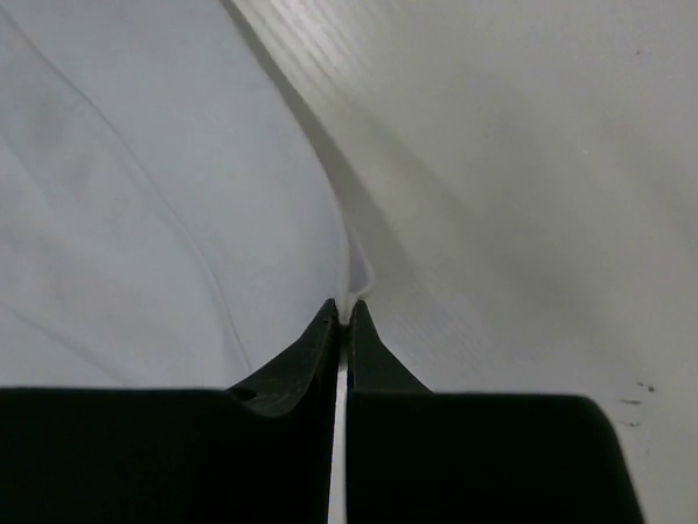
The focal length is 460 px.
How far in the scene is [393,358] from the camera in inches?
3.80

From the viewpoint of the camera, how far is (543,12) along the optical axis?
0.169 metres

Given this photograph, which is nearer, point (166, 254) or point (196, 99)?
point (196, 99)

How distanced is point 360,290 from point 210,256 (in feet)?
0.227

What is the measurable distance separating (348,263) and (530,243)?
0.081 metres

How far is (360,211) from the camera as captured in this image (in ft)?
0.652

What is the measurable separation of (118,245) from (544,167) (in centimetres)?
19.0

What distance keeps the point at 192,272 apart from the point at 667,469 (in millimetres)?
265

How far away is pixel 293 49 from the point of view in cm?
17.8

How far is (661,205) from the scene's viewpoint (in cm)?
19.2

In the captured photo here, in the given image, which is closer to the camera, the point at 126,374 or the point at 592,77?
the point at 592,77

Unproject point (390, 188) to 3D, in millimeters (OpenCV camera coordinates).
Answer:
(18, -31, 195)

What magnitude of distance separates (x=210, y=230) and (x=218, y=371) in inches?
2.85

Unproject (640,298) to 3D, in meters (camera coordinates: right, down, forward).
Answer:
(0.135, 0.017, 0.206)

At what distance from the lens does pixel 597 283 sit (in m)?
0.205

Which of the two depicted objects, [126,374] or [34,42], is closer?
[34,42]

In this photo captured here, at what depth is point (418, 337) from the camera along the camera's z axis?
0.219 meters

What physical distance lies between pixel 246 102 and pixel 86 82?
0.064 metres

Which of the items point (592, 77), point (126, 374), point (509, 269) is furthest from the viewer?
point (126, 374)

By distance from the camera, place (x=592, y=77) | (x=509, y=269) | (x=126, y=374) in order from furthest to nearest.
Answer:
(x=126, y=374), (x=509, y=269), (x=592, y=77)

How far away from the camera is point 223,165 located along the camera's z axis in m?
0.193

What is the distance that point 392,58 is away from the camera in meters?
0.177

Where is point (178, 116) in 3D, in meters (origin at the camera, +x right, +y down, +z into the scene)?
(-0.069, -0.059, 0.186)
